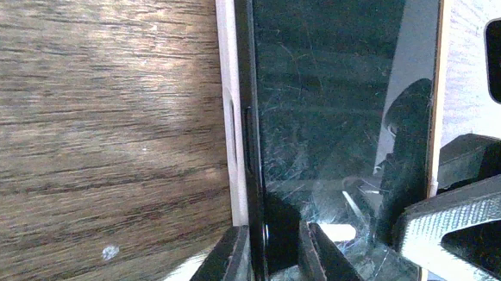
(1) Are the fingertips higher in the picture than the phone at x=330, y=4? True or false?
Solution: false
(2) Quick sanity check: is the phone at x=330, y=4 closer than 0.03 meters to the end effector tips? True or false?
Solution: false
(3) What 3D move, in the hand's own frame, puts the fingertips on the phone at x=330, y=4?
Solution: right by 0.015 meters, up by 0.062 meters, forward by 0.023 meters
